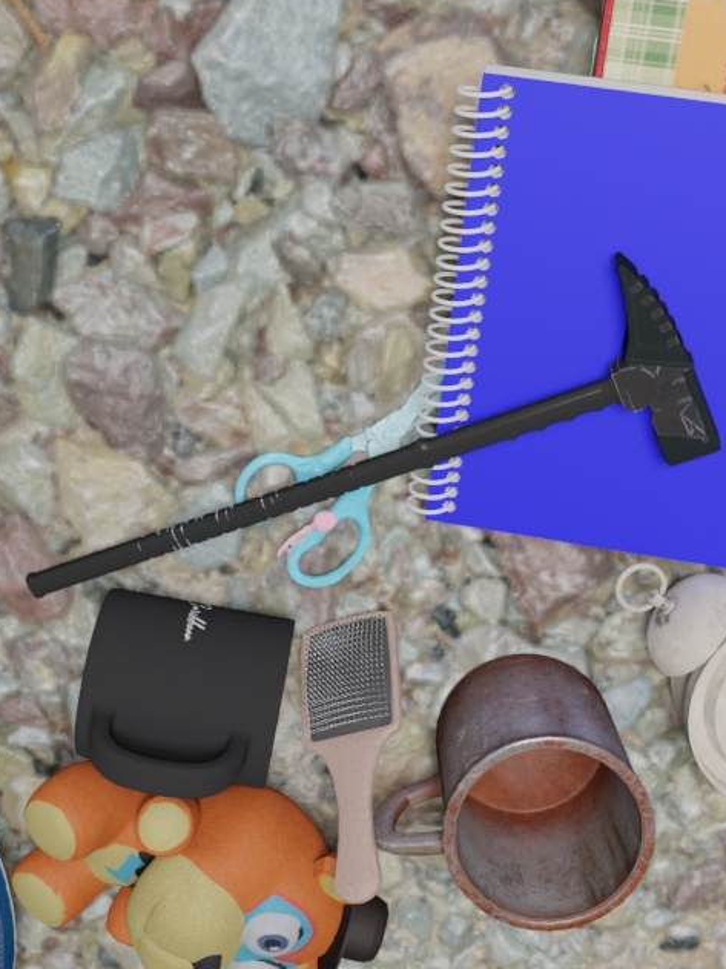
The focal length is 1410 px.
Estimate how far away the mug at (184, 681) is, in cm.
63.2
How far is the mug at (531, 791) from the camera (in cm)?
64.5
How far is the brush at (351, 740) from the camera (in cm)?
63.5
